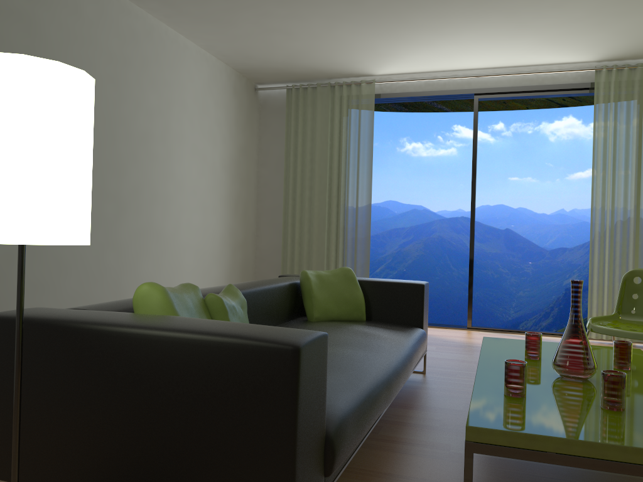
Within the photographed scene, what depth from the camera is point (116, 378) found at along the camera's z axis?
58.7 inches

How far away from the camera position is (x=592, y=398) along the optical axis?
196 cm

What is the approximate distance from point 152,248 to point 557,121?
9.33 meters

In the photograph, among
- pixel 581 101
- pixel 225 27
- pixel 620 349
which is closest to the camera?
pixel 620 349

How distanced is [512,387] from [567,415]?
0.22m

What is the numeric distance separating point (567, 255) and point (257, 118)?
750 centimetres

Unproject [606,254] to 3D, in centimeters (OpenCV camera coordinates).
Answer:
(267, 13, 523)

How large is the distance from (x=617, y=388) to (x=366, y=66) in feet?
14.4

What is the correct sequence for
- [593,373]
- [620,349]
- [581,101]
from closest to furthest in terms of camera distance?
[593,373] → [620,349] → [581,101]

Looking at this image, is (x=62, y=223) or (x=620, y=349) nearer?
(x=62, y=223)

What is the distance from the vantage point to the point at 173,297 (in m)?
1.87

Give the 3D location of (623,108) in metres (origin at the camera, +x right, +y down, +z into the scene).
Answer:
(2.80, -1.23, 5.18)

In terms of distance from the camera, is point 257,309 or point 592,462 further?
point 257,309

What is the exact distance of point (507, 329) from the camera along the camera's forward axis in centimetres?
567

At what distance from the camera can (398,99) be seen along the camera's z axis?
19.8ft

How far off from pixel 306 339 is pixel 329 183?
475 centimetres

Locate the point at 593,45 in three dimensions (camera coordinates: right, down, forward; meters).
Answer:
(2.35, -1.69, 4.82)

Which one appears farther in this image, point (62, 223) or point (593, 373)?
point (593, 373)

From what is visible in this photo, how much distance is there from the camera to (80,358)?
60.3 inches

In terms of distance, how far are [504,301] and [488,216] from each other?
5.85 ft

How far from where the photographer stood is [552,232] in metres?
11.2

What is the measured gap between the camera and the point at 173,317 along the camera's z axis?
1644 mm

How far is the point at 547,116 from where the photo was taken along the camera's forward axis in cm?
1125
